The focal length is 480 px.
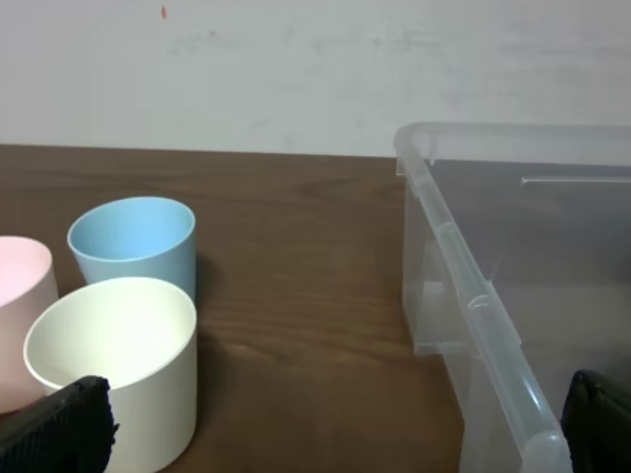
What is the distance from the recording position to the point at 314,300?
0.373m

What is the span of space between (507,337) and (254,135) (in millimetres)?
482

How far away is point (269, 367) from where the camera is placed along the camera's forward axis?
315mm

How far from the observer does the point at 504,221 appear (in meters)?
0.350

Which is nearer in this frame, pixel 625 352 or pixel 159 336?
pixel 159 336

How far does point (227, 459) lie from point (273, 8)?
441 mm

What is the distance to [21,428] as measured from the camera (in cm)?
7.2

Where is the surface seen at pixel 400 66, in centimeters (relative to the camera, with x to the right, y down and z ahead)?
(9.7, -19.2, 53.1)

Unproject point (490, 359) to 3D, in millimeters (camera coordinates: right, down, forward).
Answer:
(56, 39, 149)

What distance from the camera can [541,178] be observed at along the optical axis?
331mm

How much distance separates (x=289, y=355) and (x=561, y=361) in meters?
0.186

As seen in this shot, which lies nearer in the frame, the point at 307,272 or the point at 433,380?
the point at 433,380

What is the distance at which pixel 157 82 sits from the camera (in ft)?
1.837

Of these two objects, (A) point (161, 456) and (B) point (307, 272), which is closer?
(A) point (161, 456)

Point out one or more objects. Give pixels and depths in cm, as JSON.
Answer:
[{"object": "container", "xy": [487, 320], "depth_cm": 16.3}]

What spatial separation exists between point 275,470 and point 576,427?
7.93 inches

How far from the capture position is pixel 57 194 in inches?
20.12

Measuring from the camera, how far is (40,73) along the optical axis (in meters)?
0.564
